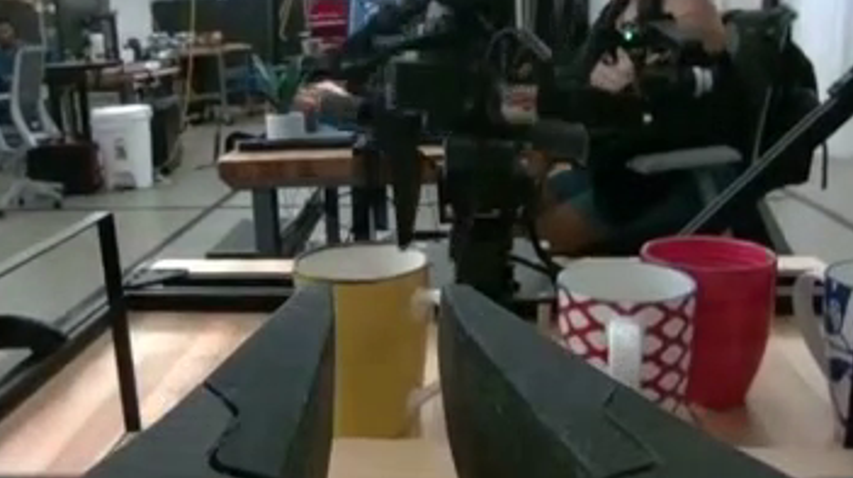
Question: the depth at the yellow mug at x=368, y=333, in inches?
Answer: 19.5 inches

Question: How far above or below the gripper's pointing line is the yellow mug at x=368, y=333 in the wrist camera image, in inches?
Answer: Down: 7.9 inches

